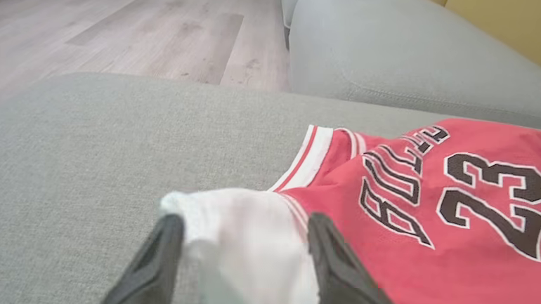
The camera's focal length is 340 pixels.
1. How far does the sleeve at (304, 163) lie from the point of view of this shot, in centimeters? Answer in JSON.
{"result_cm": 29.1}
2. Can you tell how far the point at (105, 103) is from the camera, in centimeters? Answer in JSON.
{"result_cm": 37.1}
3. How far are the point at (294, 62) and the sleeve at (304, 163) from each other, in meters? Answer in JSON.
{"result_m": 0.913}
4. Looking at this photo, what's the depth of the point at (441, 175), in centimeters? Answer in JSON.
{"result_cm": 29.1}
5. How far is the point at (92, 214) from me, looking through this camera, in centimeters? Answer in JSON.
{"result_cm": 23.1}
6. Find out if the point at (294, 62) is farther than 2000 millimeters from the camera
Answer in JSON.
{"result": false}
